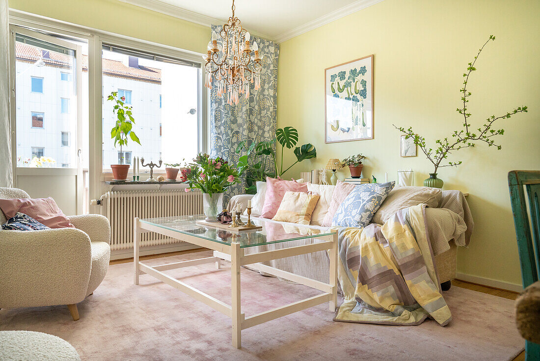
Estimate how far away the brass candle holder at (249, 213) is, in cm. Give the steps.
Opposite edges: (249, 204), (246, 227)
Physical size ≈ 15.8 cm
Apparent size = √((249 - 246)² + (227 - 204)²) = 23 px
Focal length ≈ 350 px
Distance = focal length × physical size / apparent size = 350 × 15.8 / 23 = 240.4 cm
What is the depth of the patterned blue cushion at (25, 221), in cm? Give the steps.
Opposite edges: (2, 225), (49, 227)
Physical size ≈ 30.7 cm
Apparent size = √((49 - 2)² + (227 - 225)²) = 47 px
Distance = focal length × physical size / apparent size = 350 × 30.7 / 47 = 228.6 cm
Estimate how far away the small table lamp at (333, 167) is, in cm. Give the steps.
Opposite edges: (338, 158), (330, 183)
Physical size ≈ 30.3 cm
Apparent size = √((338 - 330)² + (183 - 158)²) = 26 px
Distance = focal length × physical size / apparent size = 350 × 30.3 / 26 = 407.9 cm
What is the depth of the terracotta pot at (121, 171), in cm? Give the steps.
Opposite edges: (110, 167), (129, 167)
Physical size ≈ 20.5 cm
Apparent size = 129 - 110 = 19 px
Distance = focal length × physical size / apparent size = 350 × 20.5 / 19 = 377.6 cm
